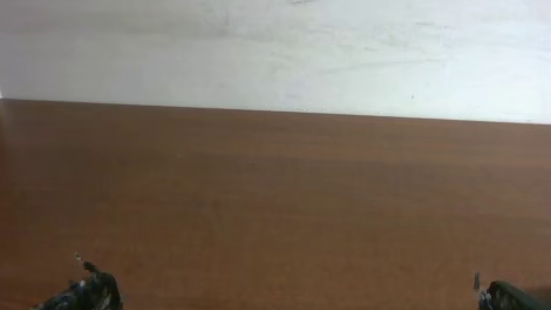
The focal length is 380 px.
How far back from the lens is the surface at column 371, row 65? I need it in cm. 58.0 cm
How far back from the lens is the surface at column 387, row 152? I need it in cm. 50.5 cm
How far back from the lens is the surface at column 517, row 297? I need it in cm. 7.8 cm
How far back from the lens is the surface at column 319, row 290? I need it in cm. 30.7 cm
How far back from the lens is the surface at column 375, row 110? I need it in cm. 61.6 cm
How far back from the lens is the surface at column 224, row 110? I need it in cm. 63.2 cm
